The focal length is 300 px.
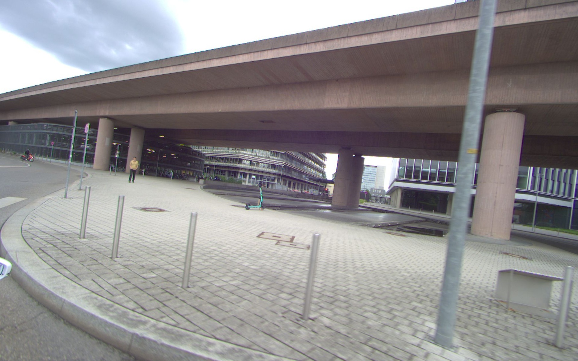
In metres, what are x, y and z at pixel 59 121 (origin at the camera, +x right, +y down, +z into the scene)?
(-44.79, -12.61, 57.61)

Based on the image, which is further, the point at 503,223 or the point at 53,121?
the point at 53,121

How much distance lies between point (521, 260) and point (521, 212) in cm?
6235

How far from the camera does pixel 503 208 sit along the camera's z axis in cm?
1737

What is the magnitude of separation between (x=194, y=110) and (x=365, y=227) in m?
25.5

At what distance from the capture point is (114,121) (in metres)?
45.3

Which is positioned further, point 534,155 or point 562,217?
point 562,217

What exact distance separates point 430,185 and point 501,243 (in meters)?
50.5

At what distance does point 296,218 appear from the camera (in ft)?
42.6

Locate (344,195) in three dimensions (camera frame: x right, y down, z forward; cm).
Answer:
(707, 89, 3891)

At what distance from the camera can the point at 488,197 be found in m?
17.7

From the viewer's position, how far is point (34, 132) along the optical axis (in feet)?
184

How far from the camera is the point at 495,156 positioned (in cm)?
1769

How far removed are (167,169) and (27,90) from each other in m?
25.9

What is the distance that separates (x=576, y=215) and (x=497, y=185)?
55.7 meters

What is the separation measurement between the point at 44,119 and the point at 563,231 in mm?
93574

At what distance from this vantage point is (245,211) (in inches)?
519

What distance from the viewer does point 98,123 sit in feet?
174

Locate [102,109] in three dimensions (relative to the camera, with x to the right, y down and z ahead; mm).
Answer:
(-27876, -11367, 44146)

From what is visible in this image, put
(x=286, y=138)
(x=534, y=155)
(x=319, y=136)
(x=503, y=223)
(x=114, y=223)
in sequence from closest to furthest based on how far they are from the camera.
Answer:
(x=114, y=223) < (x=503, y=223) < (x=534, y=155) < (x=319, y=136) < (x=286, y=138)

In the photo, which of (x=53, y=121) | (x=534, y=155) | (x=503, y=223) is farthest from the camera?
(x=53, y=121)

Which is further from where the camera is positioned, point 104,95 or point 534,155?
point 104,95

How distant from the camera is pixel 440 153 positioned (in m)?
34.7
